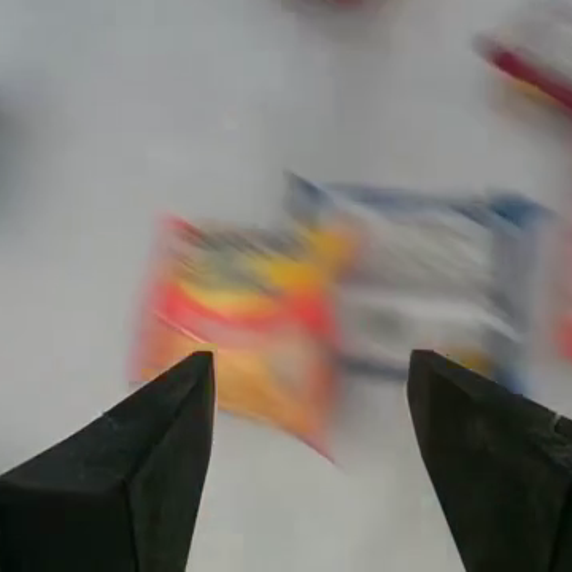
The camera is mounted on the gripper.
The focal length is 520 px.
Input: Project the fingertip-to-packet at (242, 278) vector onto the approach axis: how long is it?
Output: 16.5 cm.
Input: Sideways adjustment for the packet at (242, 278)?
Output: Left: 2.7 cm.
